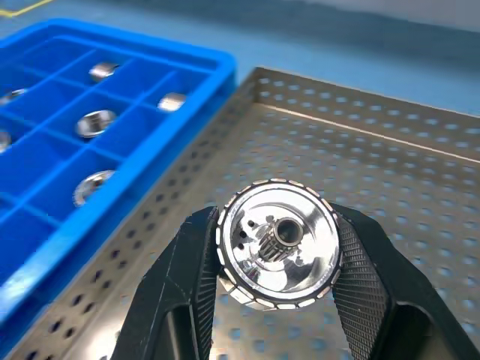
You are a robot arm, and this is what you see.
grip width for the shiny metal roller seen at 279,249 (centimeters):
3
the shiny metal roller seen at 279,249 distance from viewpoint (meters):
0.09
